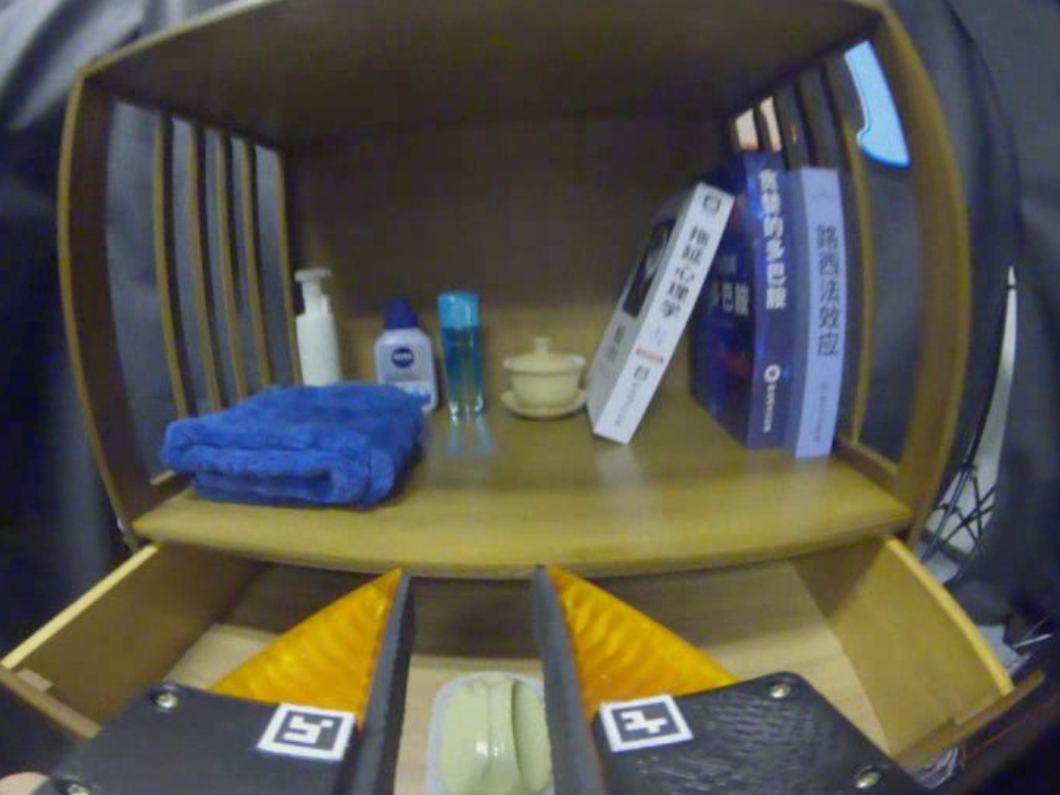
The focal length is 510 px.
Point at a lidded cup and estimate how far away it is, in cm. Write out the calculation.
Position in the image: (541, 377)
Edges: (505, 377), (582, 377)
Span in pixels = 582 − 505 = 77 px
Actual span ≈ 7.4 cm
Depth = focal length × actual span ÷ span in pixels = 510 × 7.4 ÷ 77 = 49.0 cm
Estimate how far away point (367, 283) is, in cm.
59.4
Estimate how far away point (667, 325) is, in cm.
39.3
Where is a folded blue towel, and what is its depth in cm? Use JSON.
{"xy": [297, 442], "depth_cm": 32.8}
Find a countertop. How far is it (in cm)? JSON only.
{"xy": [555, 500], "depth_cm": 33.2}
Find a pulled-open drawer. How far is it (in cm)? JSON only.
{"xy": [116, 642], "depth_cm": 24.0}
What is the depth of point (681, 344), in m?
0.558
